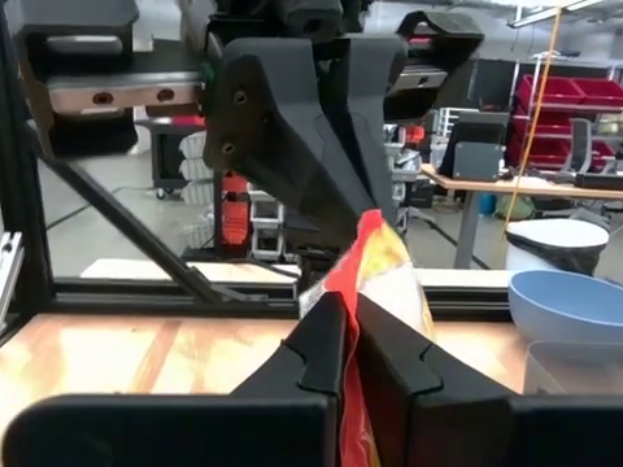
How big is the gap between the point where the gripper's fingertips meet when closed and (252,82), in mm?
80

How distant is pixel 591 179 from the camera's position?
2.175 m

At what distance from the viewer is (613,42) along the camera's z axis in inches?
180.27

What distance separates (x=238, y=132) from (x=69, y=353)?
40.5 cm

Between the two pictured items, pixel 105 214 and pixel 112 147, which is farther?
pixel 105 214

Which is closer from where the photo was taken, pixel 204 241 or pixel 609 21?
pixel 204 241

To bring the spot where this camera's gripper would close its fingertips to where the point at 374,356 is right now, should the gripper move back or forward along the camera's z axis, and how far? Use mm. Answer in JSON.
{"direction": "back", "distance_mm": 35}

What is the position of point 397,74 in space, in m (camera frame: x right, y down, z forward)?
(0.034, -0.062, 0.165)

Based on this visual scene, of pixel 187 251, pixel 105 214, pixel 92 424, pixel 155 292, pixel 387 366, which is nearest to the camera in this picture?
pixel 92 424

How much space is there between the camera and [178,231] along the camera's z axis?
3.167 m

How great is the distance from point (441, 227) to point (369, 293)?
3.831 meters

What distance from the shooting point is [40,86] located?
0.122 meters

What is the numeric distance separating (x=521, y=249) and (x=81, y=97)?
209.5 cm

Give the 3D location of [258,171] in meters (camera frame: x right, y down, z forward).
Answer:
(-0.021, -0.025, 0.167)

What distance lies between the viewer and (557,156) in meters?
4.533

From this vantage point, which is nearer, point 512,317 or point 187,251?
point 512,317

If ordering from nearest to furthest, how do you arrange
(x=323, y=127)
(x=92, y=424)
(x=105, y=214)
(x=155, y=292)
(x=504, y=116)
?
(x=92, y=424) < (x=323, y=127) < (x=105, y=214) < (x=155, y=292) < (x=504, y=116)

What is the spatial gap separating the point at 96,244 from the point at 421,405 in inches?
124.45

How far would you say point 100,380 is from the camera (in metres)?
0.403

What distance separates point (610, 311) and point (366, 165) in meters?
0.511

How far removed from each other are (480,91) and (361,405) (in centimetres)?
509.7

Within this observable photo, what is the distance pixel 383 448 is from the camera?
7.2cm

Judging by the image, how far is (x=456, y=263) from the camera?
8.641 feet

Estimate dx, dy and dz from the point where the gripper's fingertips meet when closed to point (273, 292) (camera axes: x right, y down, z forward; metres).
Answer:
(-0.061, 0.063, 0.470)

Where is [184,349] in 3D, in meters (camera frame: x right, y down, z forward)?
(-0.142, 0.130, 0.462)

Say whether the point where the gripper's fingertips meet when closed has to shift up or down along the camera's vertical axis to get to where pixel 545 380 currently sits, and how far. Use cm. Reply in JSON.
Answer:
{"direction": "down", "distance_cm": 9.5}

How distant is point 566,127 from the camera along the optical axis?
175.75 inches
